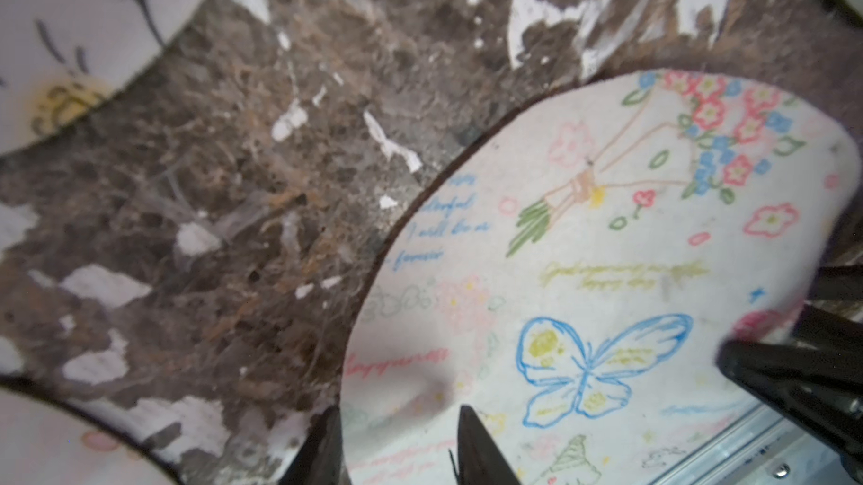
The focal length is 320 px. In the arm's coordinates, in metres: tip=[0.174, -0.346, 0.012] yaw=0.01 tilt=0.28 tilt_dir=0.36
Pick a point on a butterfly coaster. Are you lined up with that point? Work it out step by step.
Butterfly coaster: at (593, 278)
Where the gripper would land: (399, 412)
Gap right in the image ≈ 0.061 m
Gap up in the image ≈ 0.036 m
Image right, in the arm's axes = (cos(yaw), sin(yaw)) = (cos(0.01), sin(0.01)) = (1.000, 0.010)
Image up, in the arm's axes = (-sin(yaw), cos(yaw)) = (-0.010, 1.000)
Move = gap right × image right + gap up × image up = 0.061 × (1.000, 0.010) + 0.036 × (-0.010, 1.000) = (0.061, 0.037) m
Goal = tip + move = (0.174, -0.346) + (0.061, 0.037) = (0.235, -0.309) m
Distance to move = √(0.061² + 0.037²) = 0.071 m
Lined up (within 0.02 m)? 0.071 ≥ 0.02, so no
